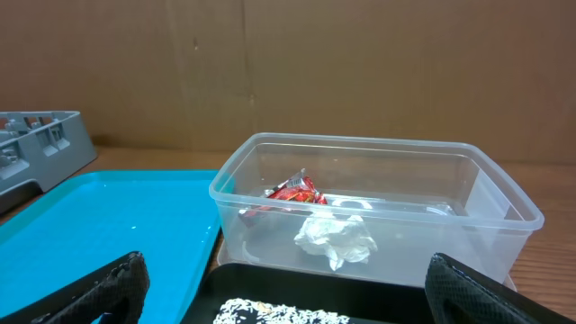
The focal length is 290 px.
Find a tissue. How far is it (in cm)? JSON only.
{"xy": [333, 238], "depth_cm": 29.6}
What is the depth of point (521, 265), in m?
0.325
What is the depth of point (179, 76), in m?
0.600
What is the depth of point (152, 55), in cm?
58.8
